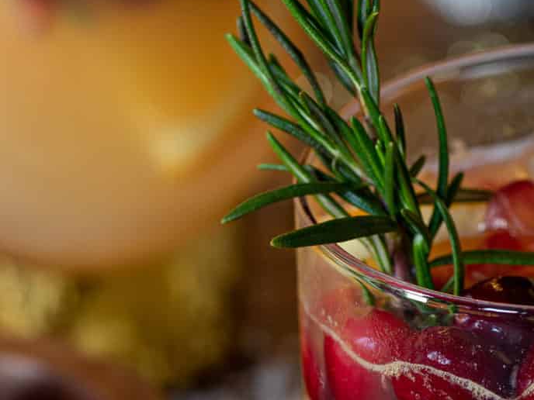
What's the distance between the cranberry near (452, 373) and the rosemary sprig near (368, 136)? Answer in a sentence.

Taking depth into account, the cranberry near (452, 373) and the rosemary sprig near (368, 136) are 1.7 in apart.

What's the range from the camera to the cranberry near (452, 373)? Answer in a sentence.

The distance between the camera and the cranberry near (452, 373) comes out to 13.8 in.

